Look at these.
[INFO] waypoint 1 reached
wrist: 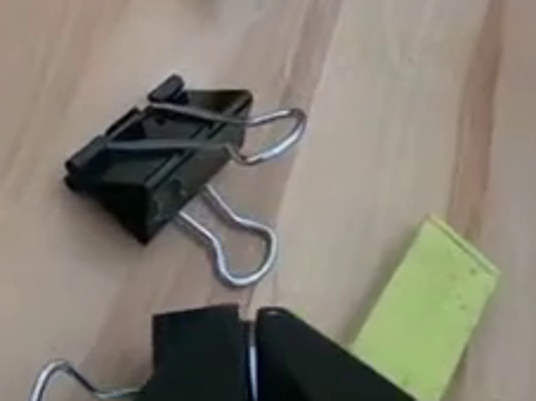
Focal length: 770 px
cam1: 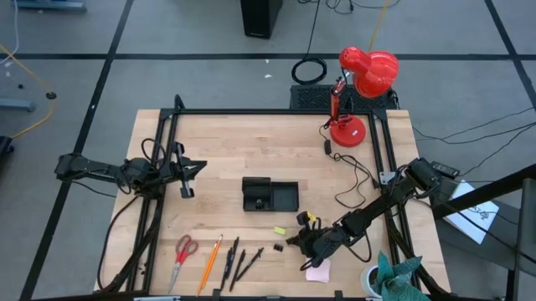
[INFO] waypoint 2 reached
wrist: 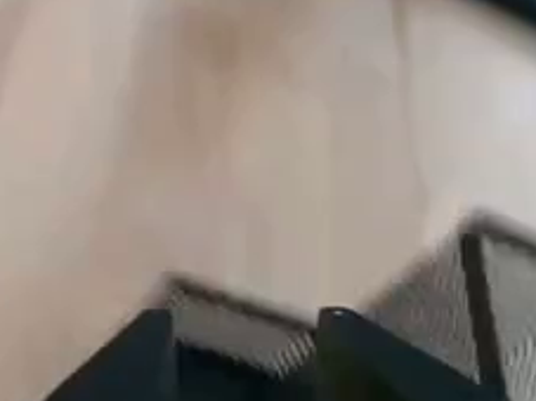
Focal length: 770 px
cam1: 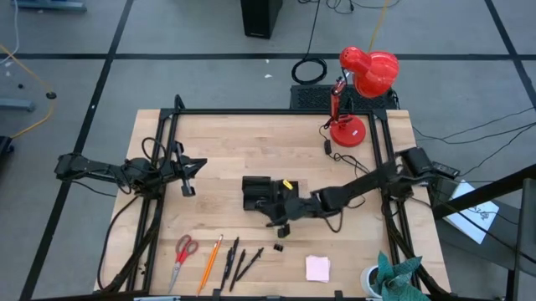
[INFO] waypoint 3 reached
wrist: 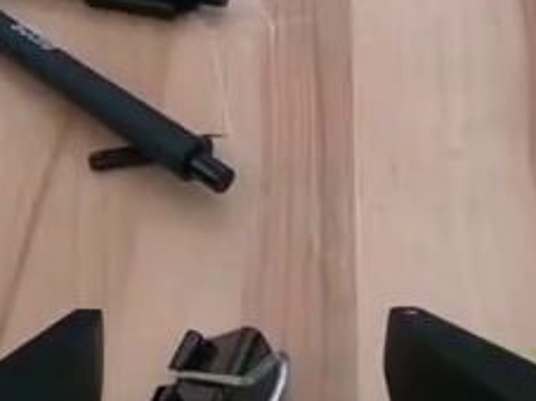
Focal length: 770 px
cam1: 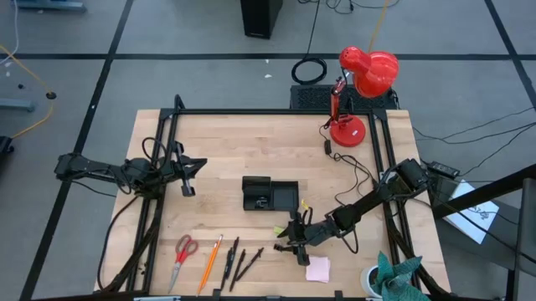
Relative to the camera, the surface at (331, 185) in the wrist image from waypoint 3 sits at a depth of 7 inches.
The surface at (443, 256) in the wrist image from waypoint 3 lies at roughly 6 inches from the camera.
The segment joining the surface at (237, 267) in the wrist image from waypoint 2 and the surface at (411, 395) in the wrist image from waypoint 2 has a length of 8 inches.
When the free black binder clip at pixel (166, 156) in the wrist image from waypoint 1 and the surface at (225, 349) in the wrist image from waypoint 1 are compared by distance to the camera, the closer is the surface at (225, 349) in the wrist image from waypoint 1.
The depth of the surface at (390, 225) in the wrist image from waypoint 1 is 7 inches.
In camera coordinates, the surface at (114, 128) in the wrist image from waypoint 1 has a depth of 6 inches.
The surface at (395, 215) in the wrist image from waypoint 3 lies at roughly 6 inches from the camera.
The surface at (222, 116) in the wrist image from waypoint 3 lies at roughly 7 inches from the camera.
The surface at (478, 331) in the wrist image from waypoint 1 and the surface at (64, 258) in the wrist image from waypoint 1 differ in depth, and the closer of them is the surface at (64, 258) in the wrist image from waypoint 1.
